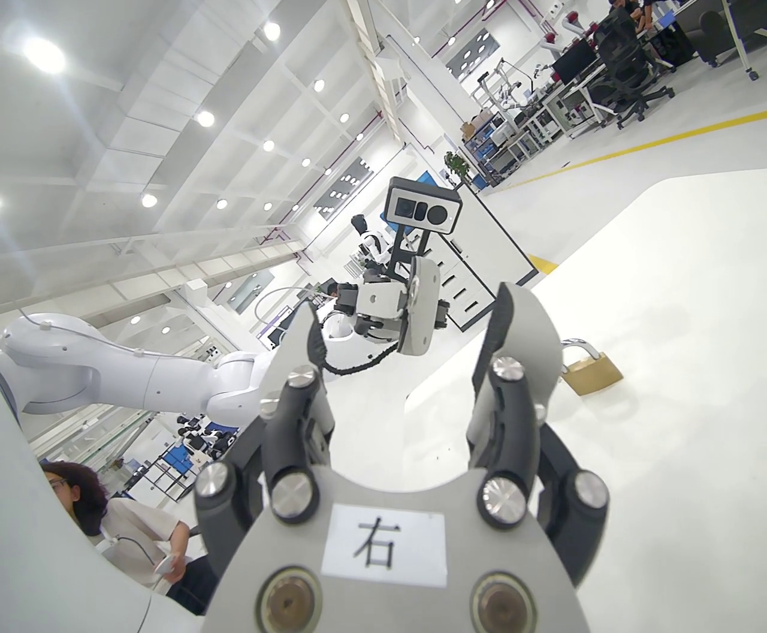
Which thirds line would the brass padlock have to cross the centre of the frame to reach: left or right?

left

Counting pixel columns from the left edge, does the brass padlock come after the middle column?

yes

